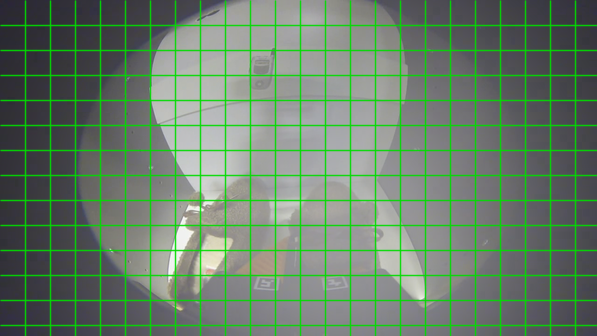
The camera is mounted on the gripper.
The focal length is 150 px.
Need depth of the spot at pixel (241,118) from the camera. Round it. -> Depth: 15 cm.
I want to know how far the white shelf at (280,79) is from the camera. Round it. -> The camera is 12 cm from the white shelf at (280,79).
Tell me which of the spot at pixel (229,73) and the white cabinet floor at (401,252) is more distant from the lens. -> It's the white cabinet floor at (401,252).
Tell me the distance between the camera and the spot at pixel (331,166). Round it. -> 21 cm, roughly.
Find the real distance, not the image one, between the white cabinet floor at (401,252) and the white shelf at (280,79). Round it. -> I'd say 26 cm.
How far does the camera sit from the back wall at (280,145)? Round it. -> 18 cm from the camera.
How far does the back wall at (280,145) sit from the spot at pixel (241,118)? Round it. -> ~6 cm
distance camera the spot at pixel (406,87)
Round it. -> Close to 13 cm.
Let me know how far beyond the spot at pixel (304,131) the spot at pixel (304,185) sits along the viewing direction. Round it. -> About 7 cm further away.
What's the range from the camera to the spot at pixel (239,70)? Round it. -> About 11 cm.
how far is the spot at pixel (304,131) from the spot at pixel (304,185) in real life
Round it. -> That's roughly 10 cm.
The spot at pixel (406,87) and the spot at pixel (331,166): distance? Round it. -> Looks like 17 cm.
